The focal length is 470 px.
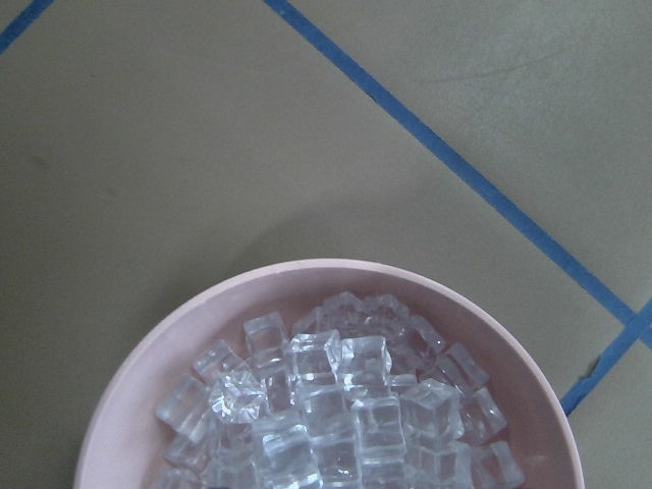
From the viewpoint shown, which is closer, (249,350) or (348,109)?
(249,350)

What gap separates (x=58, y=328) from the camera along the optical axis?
282 millimetres

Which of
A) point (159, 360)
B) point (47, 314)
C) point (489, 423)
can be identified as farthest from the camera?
point (47, 314)

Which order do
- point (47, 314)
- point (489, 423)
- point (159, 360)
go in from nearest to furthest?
point (159, 360)
point (489, 423)
point (47, 314)

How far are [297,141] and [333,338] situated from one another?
0.125 m

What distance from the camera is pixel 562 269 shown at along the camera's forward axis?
0.284 metres

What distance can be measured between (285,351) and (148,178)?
0.458 ft

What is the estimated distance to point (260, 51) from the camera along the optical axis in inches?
11.43

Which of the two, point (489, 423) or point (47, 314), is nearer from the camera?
point (489, 423)

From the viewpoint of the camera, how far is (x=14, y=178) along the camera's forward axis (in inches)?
11.29

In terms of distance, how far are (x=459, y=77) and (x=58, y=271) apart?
0.891 feet

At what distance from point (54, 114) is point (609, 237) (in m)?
0.347

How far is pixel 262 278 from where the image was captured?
0.623 feet

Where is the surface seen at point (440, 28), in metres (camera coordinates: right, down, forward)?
(0.070, -0.133, 0.292)

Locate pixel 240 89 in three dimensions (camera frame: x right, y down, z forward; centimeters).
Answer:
(-5.3, -9.5, 28.9)

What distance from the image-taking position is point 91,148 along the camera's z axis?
0.288m

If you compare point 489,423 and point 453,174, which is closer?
point 489,423

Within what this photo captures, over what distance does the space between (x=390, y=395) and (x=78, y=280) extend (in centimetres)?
19.6

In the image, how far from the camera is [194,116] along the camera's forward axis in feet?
0.947

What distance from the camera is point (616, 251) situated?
28.5cm

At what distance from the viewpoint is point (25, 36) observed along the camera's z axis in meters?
0.291

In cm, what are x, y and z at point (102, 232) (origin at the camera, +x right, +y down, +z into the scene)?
(-13.6, -0.6, 28.5)

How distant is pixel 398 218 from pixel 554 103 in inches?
4.72
